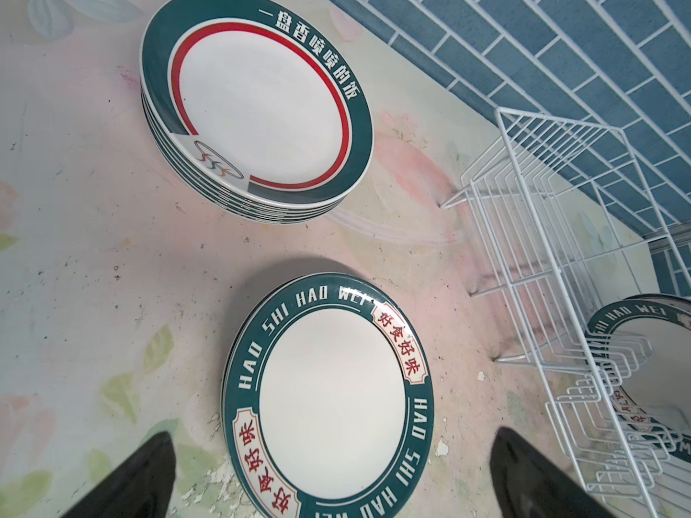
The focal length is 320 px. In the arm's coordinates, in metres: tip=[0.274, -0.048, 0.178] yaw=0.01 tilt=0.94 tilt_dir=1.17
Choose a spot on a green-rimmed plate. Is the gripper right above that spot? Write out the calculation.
Green-rimmed plate: at (252, 88)
Spot straight below the gripper: (221, 416)
Error right in the image ~ -0.003 m
Error up in the image ~ 0.257 m
Image right, in the arm's axes = (cos(yaw), sin(yaw)) = (cos(0.01), sin(0.01)) = (1.000, 0.010)
Image up, in the arm's axes = (-sin(yaw), cos(yaw)) = (-0.010, 1.000)
Move = error right * image right + error up * image up = -0.003 * (1.000, 0.010) + 0.257 * (-0.010, 1.000) = (-0.006, 0.257) m
Target = tip + move = (0.274, -0.048) + (-0.006, 0.257) = (0.268, 0.209) m
Length of the move = sqrt((-0.006)**2 + 0.257**2) = 0.257 m
Lined up (within 0.02 m)? 0.257 >= 0.02, so no
